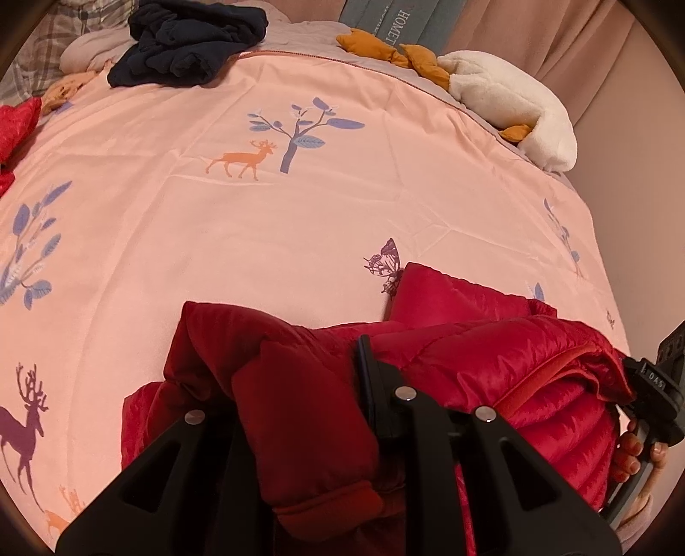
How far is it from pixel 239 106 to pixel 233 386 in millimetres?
368

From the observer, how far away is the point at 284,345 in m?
0.08

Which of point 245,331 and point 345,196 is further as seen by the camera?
point 345,196

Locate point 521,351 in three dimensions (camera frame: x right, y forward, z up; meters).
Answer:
(0.100, 0.112, -0.040)

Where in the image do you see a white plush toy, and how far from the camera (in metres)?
(513, 102), 0.417 metres

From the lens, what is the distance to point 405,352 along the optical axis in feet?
0.38

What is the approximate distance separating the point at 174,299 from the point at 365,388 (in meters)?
0.13

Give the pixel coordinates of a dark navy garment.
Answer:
[188, 38]

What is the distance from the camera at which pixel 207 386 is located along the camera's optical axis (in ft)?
0.28

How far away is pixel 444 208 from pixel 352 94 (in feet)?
0.88

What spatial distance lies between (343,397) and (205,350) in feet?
0.18

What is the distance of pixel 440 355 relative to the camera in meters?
0.11

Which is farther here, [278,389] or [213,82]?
[213,82]

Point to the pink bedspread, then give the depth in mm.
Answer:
[299,213], 217 mm

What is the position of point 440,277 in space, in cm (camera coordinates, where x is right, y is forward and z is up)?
(7.6, 18.5, 0.0)

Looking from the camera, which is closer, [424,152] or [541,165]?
[424,152]

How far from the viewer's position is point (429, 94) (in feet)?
1.23

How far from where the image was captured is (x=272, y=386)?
6.9cm

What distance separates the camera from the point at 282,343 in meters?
0.09

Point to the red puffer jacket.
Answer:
[492, 364]

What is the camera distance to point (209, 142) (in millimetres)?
234
